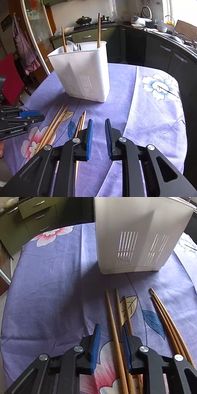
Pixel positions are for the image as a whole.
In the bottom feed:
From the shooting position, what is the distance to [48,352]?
15.5cm

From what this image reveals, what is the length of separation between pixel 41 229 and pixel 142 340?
1817mm

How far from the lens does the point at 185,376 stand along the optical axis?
0.132 feet

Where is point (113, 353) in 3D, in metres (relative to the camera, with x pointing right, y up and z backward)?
(0.021, -0.086, -0.153)

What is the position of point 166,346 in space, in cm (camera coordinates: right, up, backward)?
(10.9, -8.4, -14.9)

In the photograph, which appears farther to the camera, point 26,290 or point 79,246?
point 79,246

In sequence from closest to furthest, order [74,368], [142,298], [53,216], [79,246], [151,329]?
[74,368] → [151,329] → [142,298] → [79,246] → [53,216]

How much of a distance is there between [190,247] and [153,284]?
0.265m

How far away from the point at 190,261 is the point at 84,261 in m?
0.292

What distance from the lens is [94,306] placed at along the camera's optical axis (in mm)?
190

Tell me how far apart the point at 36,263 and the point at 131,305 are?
243 millimetres

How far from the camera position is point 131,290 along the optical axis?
201 mm

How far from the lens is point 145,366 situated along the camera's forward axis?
0.060 meters

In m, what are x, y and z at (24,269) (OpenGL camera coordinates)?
(-0.191, 0.068, -0.246)

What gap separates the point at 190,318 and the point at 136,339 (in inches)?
6.44

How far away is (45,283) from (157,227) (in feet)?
0.730

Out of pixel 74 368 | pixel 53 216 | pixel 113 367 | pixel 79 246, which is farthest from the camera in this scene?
pixel 53 216

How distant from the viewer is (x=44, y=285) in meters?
0.216

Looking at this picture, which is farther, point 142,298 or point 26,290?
point 26,290

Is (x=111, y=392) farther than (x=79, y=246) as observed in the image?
No

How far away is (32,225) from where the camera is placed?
1172mm

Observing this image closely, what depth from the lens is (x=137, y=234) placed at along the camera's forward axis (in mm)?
136

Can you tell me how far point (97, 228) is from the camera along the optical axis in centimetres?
13.0
